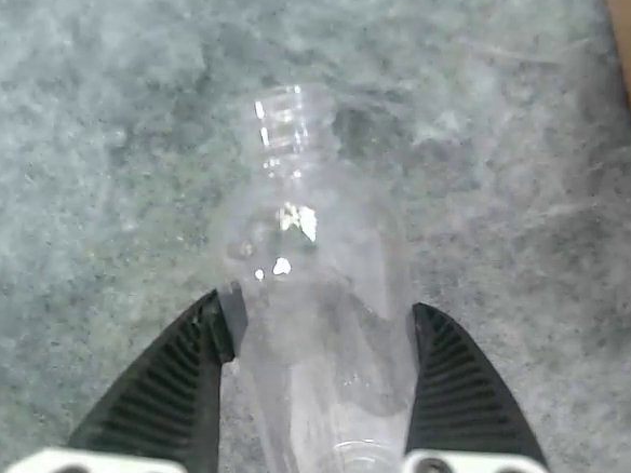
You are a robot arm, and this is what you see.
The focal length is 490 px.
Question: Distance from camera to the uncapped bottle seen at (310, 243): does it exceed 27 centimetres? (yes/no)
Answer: no

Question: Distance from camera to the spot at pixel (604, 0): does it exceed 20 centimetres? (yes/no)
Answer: no

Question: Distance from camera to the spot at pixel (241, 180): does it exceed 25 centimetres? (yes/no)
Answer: no

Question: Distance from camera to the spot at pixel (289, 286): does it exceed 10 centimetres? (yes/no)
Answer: yes

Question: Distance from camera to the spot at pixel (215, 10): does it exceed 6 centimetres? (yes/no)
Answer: yes

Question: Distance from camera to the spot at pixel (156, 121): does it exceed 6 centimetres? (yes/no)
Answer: yes

